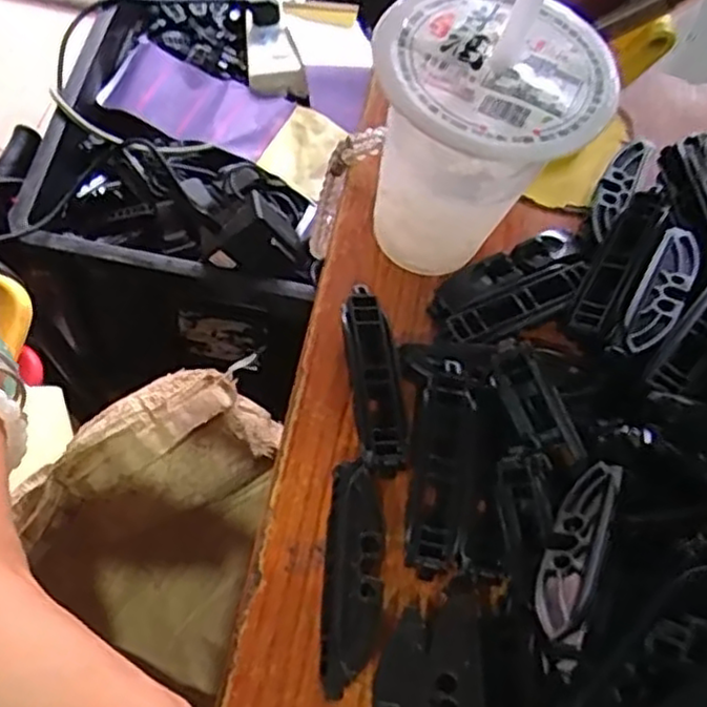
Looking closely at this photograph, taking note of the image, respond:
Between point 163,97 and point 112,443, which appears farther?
point 163,97

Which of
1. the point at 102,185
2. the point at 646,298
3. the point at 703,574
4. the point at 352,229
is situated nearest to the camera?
the point at 703,574

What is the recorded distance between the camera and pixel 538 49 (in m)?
0.278

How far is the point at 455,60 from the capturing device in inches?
10.53

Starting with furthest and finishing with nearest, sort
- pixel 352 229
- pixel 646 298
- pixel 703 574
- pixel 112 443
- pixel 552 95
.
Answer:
1. pixel 112 443
2. pixel 352 229
3. pixel 646 298
4. pixel 552 95
5. pixel 703 574

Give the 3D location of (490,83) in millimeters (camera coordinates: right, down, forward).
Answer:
(47, -95, 265)

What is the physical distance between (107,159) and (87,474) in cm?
43.7

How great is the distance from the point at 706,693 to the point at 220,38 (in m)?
0.859

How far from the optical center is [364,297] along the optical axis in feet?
1.024

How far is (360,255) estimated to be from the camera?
0.346m

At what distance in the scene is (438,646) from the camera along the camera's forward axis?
253mm

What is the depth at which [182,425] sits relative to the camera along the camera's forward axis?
1.536 feet

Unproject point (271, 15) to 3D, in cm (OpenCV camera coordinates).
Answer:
(-9.9, -40.5, 87.8)

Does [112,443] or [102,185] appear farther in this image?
[102,185]

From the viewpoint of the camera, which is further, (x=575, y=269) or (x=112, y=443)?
(x=112, y=443)

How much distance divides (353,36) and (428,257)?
2.213 feet

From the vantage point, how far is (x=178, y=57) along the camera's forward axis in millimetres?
850

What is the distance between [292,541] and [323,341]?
3.45 inches

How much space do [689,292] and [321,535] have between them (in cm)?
17.9

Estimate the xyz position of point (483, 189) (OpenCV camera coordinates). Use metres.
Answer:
(0.048, -0.061, 0.281)

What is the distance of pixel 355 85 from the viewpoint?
32.13 inches

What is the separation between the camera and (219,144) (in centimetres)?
77.1

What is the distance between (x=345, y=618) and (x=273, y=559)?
37mm
